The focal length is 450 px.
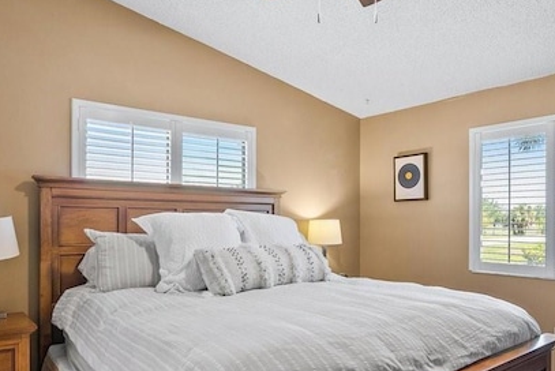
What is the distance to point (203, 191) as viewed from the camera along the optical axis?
355cm

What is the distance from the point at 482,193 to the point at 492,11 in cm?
160

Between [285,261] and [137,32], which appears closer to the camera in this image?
[285,261]

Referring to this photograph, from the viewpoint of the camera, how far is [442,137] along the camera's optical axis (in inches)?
168

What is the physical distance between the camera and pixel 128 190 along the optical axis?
10.3ft

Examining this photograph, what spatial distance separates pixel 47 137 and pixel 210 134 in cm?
128

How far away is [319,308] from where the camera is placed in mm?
2024

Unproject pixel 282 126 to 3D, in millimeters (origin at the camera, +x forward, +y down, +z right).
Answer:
(4291, -548, 40)

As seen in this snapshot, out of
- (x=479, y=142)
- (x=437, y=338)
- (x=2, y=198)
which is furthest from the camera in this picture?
(x=479, y=142)

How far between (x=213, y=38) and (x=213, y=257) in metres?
1.98

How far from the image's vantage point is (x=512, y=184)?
12.4 ft

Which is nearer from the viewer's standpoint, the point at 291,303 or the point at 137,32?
the point at 291,303

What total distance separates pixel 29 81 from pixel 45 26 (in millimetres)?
398

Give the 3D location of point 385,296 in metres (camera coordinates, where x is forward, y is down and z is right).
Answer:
(2.35, 0.58, 0.55)

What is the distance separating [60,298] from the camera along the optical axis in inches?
106

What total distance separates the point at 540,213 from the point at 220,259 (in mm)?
2586

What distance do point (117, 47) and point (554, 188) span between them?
3404 millimetres

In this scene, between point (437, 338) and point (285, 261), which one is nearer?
point (437, 338)

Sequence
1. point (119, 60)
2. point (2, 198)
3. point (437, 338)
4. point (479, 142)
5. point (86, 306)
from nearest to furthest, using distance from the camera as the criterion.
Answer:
point (437, 338), point (86, 306), point (2, 198), point (119, 60), point (479, 142)

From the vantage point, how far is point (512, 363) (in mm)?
2052

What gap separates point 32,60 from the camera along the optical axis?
2923 millimetres

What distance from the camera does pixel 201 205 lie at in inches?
138

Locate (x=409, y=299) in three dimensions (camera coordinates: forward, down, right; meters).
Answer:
(2.30, 0.58, 0.66)
